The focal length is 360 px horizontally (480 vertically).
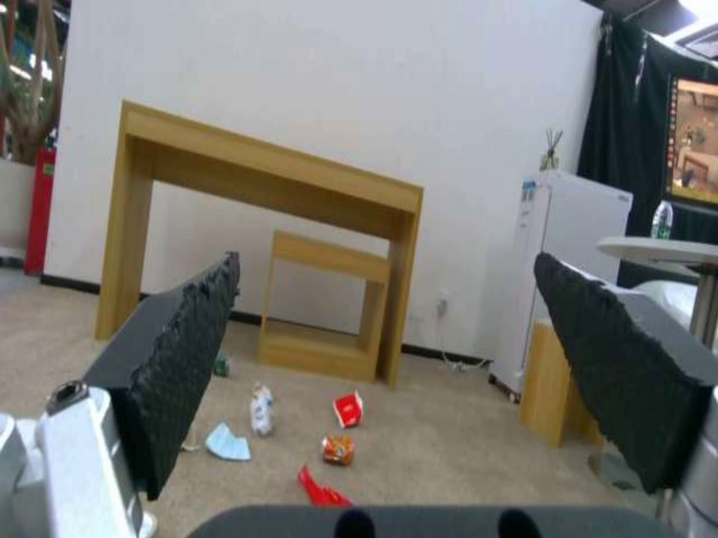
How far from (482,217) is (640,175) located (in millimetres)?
1319

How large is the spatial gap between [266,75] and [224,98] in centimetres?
26.1

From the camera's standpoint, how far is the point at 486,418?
1677 millimetres

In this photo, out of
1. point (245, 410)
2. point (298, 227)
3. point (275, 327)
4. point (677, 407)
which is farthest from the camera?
point (298, 227)

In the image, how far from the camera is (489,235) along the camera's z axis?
247.0cm

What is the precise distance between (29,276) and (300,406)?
179.7 cm

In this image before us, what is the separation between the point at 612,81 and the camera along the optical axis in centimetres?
254.2

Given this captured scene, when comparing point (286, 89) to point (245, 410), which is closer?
point (245, 410)

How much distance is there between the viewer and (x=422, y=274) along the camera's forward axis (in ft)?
7.854

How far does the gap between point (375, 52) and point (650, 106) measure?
83.38 inches

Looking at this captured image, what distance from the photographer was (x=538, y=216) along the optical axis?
1.958m

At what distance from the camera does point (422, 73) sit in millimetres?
2278

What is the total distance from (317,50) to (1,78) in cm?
180.8

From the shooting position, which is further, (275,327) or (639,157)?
(639,157)

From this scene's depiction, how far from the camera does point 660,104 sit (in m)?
2.620

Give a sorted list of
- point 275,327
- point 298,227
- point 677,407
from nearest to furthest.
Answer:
point 677,407 → point 275,327 → point 298,227

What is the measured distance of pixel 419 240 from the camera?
2.369m

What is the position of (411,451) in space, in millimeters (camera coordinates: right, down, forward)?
(182, 478, 1248)

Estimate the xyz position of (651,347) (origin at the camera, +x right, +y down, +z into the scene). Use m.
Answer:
(0.068, 0.014, 0.083)

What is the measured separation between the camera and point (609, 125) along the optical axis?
8.394 feet

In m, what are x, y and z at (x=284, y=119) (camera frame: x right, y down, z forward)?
(-0.445, -0.669, 2.137)

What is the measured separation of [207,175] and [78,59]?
3.007ft

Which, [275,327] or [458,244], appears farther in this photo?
[458,244]
